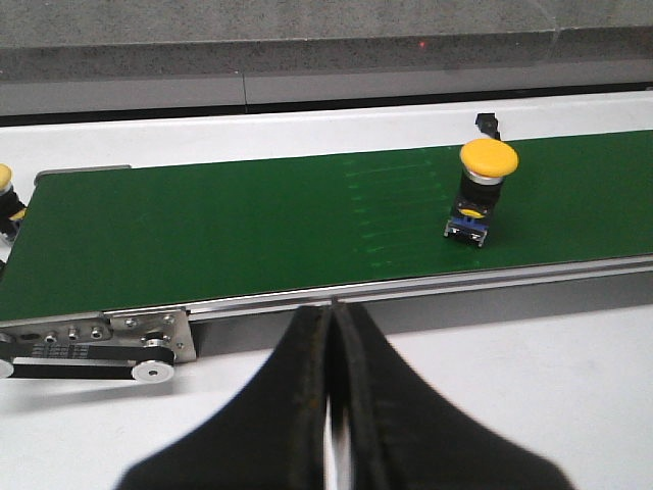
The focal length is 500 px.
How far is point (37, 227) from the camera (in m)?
0.387
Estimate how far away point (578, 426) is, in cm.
35.8
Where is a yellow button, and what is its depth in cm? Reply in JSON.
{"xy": [488, 157], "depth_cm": 35.0}
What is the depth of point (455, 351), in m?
0.397
